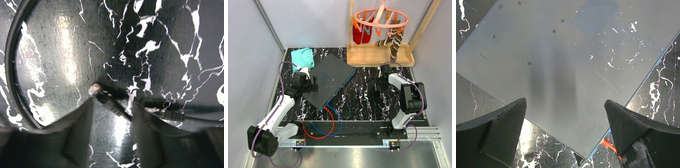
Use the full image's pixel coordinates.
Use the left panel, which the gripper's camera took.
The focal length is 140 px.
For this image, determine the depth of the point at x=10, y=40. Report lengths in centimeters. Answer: Looks like 12.8 cm.
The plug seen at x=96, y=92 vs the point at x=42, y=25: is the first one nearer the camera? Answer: no
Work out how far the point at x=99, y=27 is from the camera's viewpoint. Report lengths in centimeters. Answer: It's about 11.6 cm away.
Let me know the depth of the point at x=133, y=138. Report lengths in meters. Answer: I'd say 0.189 m.
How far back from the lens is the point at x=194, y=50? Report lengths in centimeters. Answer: Roughly 11.9 cm.
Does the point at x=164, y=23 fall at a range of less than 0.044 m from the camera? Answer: no
